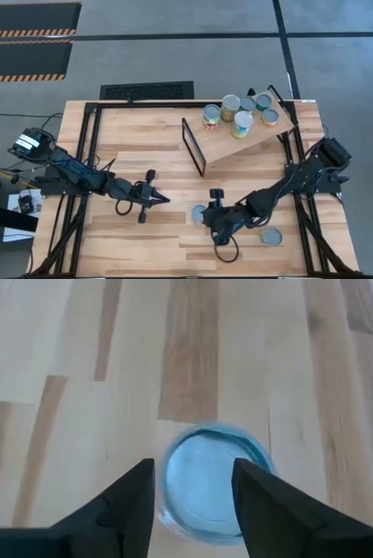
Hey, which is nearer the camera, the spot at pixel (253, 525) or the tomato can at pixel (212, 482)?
The spot at pixel (253, 525).
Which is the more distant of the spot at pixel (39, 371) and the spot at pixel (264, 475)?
The spot at pixel (39, 371), I'd say.
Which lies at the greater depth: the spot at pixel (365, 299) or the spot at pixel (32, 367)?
The more distant is the spot at pixel (365, 299).
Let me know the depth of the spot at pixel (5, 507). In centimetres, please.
17.9 centimetres.
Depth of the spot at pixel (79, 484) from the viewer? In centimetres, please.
Maybe 19.3 centimetres.
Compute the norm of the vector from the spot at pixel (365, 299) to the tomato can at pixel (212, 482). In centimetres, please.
Somewhere around 27.8 centimetres.
